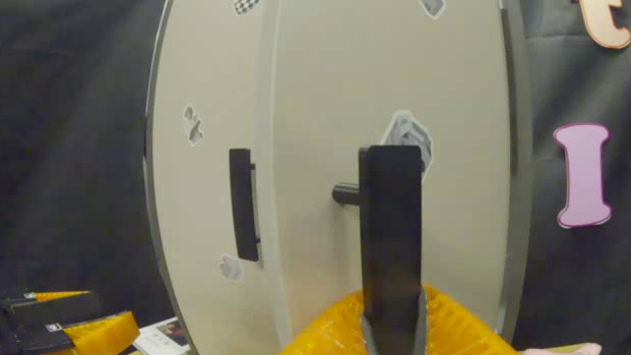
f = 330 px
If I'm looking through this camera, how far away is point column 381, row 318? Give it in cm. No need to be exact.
11

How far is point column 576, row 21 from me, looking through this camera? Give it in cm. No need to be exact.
49

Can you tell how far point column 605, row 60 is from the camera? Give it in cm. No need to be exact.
47

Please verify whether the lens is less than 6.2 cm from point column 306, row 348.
no

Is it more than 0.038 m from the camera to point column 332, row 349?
yes

